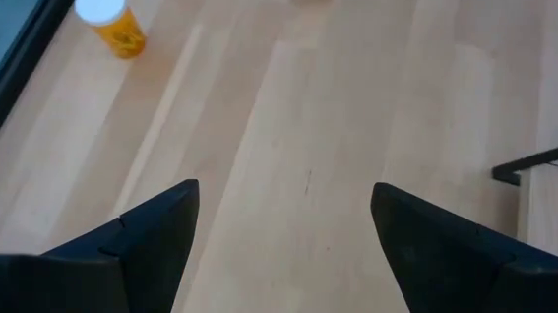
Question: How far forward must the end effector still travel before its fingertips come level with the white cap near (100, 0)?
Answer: approximately 8.7 inches

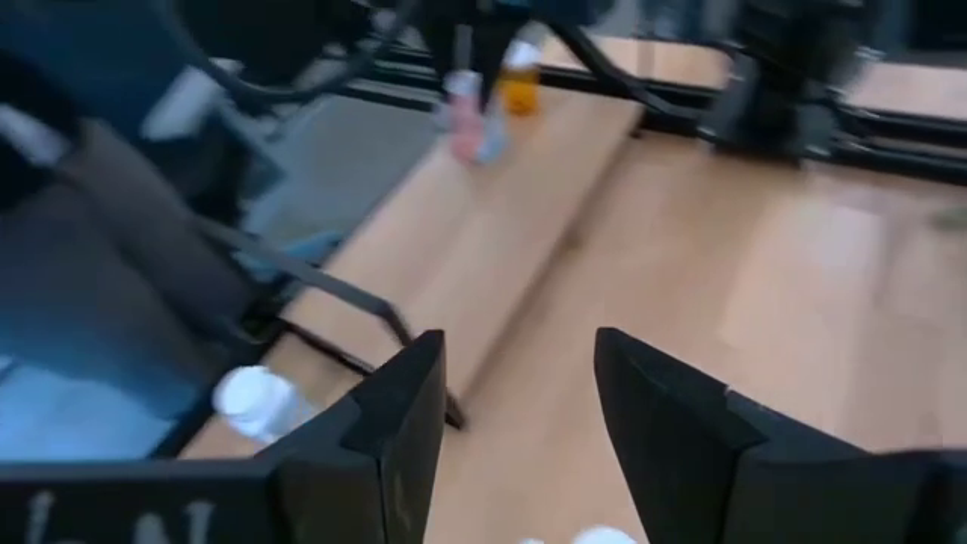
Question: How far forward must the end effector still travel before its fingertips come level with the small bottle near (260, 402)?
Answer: approximately 8.6 inches

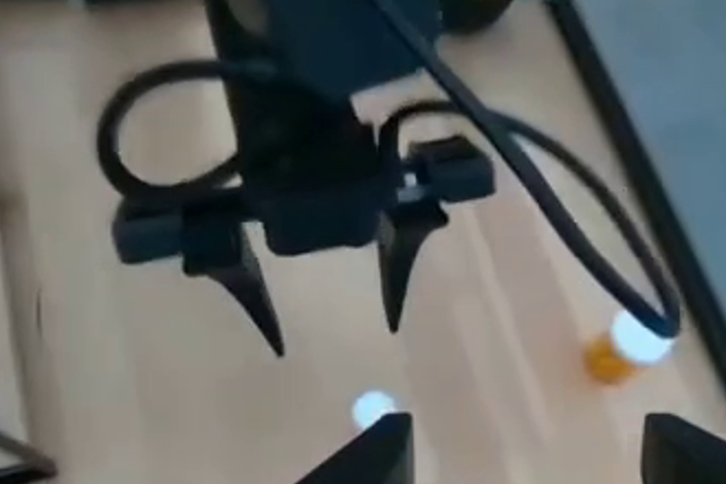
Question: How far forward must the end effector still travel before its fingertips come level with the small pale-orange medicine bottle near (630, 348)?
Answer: approximately 14.4 inches

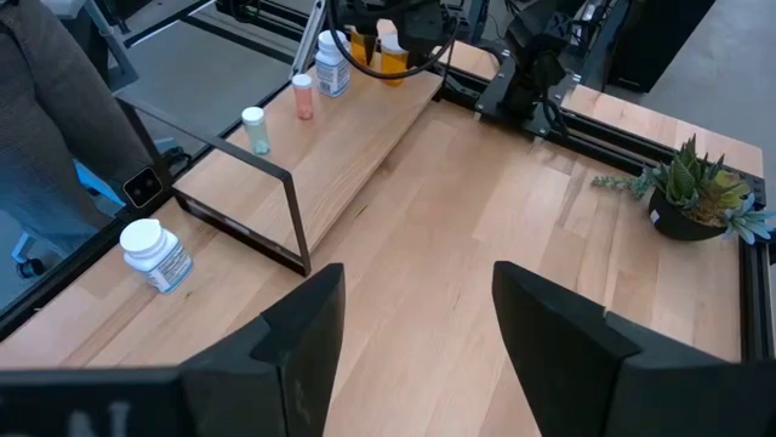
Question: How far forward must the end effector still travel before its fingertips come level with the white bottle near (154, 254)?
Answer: approximately 10.4 inches

